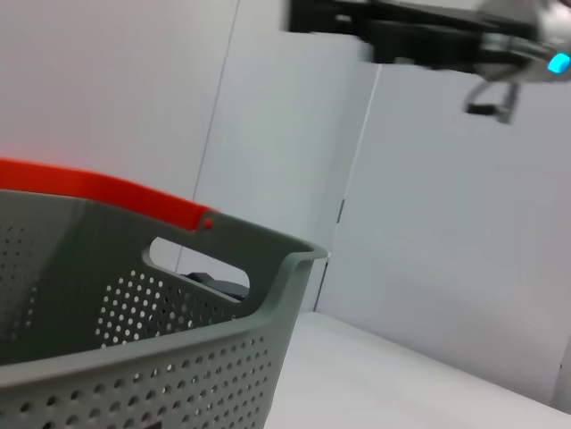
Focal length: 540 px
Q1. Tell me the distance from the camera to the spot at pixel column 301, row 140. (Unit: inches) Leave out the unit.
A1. 31.2

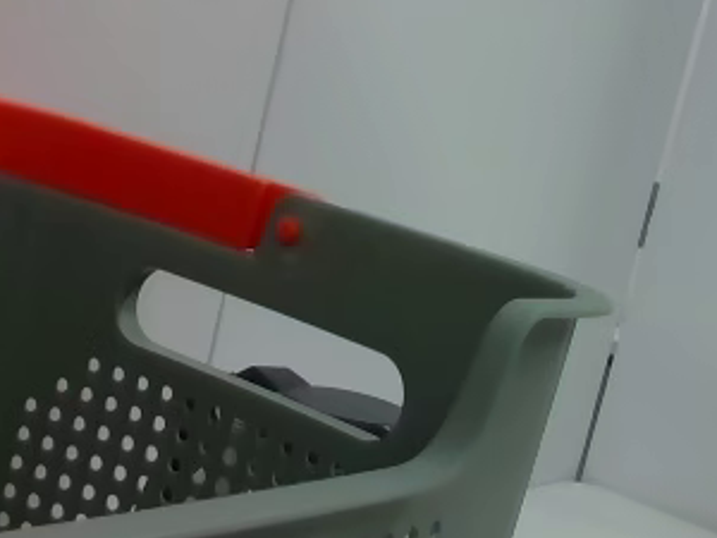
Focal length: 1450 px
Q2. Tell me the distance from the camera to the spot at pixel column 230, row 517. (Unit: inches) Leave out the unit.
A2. 9.8

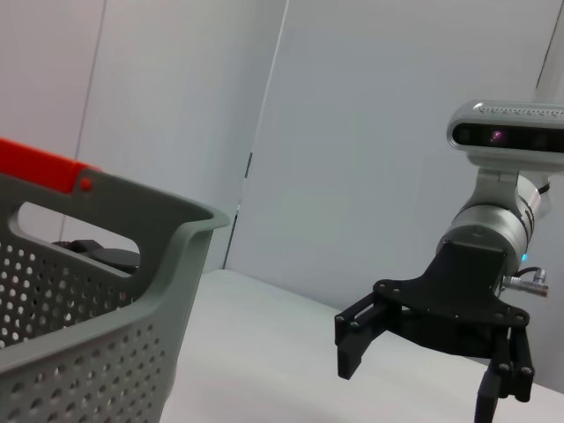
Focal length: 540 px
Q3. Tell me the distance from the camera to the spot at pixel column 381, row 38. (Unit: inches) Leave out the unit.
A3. 32.4

